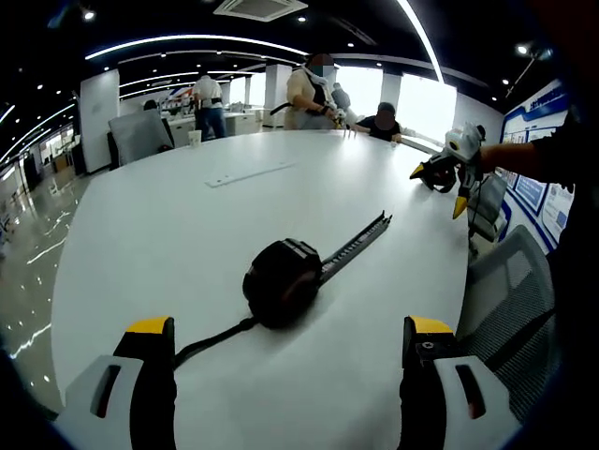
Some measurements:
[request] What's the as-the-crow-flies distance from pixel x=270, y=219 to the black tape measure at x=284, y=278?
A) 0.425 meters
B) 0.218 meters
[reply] B) 0.218 meters
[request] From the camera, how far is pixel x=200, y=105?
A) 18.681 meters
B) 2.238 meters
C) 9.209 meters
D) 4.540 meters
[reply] B) 2.238 meters
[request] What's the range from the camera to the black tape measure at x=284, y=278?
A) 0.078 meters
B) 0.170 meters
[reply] B) 0.170 meters
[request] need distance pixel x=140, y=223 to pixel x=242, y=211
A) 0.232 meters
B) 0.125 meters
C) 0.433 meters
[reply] A) 0.232 meters
